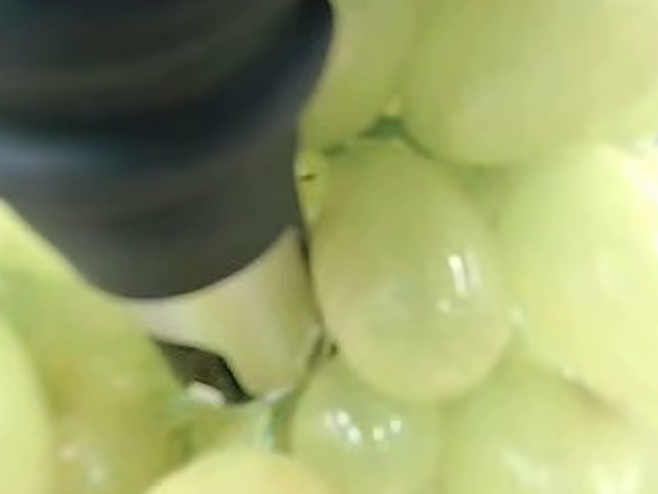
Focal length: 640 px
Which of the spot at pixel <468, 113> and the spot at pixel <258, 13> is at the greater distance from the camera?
Measured from the camera, the farther of the spot at pixel <468, 113> and the spot at pixel <258, 13> is the spot at pixel <468, 113>.
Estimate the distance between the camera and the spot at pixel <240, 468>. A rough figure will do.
In camera coordinates, the spot at pixel <240, 468> has a depth of 8 centimetres.
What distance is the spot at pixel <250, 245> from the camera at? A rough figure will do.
From where the picture was taken, the spot at pixel <250, 245> is about 7 centimetres away.
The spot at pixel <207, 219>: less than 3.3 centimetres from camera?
no
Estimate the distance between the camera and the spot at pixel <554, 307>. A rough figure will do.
In camera coordinates, the spot at pixel <554, 307> has a depth of 8 centimetres.
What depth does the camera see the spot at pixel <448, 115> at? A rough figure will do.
The spot at pixel <448, 115> is at a depth of 8 centimetres.
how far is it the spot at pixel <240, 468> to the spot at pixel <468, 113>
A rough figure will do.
The straight-line distance between the spot at pixel <240, 468> and the spot at pixel <468, 113> is 5 centimetres.
